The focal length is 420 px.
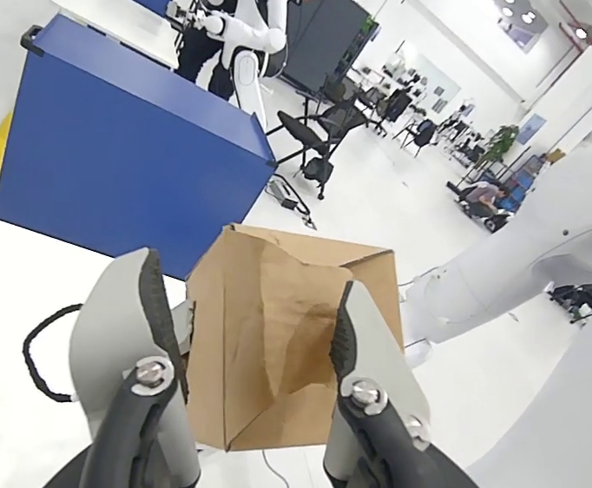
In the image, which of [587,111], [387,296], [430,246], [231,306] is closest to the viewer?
[231,306]

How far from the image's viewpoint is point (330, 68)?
6.558 meters

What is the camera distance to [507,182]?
6.329 m

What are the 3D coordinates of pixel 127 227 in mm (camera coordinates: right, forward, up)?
(-472, 1141, 47)

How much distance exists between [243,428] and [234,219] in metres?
1.092

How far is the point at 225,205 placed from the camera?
3.859ft

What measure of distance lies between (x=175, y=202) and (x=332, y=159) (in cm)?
408.1

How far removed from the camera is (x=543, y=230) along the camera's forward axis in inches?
16.92

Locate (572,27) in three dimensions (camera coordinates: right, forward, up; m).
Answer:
(4.208, 6.819, 3.298)

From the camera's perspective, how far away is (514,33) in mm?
7105

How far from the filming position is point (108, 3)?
216.4cm

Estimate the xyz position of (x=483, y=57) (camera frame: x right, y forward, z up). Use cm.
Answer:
(300.9, 719.3, 297.8)

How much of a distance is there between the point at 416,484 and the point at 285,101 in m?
5.640

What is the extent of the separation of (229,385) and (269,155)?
106.8cm

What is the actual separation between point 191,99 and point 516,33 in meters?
7.616

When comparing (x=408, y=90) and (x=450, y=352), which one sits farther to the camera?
(x=408, y=90)

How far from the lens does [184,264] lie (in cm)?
126.6

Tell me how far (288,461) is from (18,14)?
147.44 inches

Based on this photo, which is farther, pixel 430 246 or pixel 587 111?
pixel 587 111

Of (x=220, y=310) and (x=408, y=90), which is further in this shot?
(x=408, y=90)

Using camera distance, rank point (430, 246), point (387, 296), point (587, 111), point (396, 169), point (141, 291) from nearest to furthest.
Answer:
point (141, 291), point (387, 296), point (430, 246), point (587, 111), point (396, 169)

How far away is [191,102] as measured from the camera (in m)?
1.141

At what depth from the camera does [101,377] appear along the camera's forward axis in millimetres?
87
